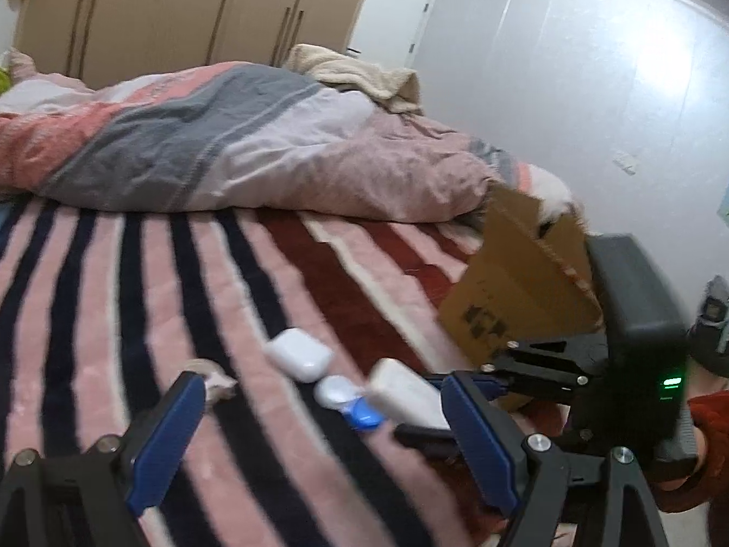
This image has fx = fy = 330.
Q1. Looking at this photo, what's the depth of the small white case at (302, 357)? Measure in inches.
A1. 10.8 in.

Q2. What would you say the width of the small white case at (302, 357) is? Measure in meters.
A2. Roughly 0.053 m.

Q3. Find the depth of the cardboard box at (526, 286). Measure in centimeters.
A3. I'd estimate 25.9 cm.

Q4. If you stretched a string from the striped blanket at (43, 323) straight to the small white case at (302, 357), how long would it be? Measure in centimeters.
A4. Roughly 24.4 cm.

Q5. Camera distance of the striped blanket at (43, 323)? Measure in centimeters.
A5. Around 22.2 cm.

